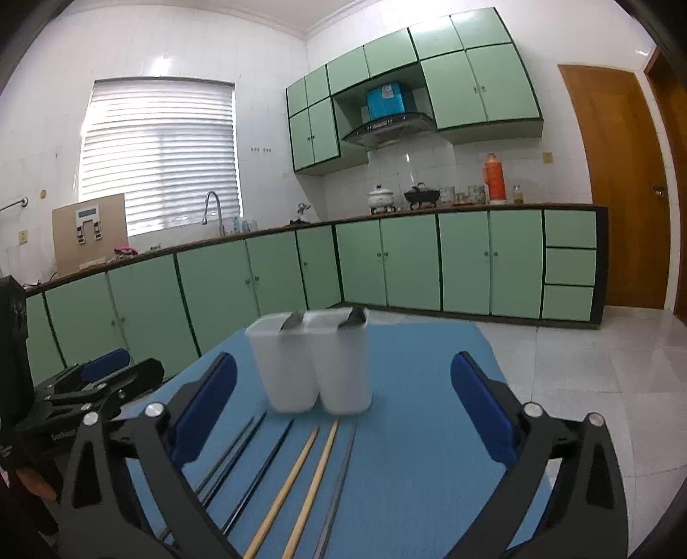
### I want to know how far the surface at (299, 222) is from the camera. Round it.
212 centimetres

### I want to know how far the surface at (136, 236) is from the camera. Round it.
145 centimetres

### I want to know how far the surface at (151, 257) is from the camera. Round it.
116 centimetres

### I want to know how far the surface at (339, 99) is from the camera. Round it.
207 centimetres

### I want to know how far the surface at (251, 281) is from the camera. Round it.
166 centimetres

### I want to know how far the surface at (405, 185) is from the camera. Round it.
228 centimetres

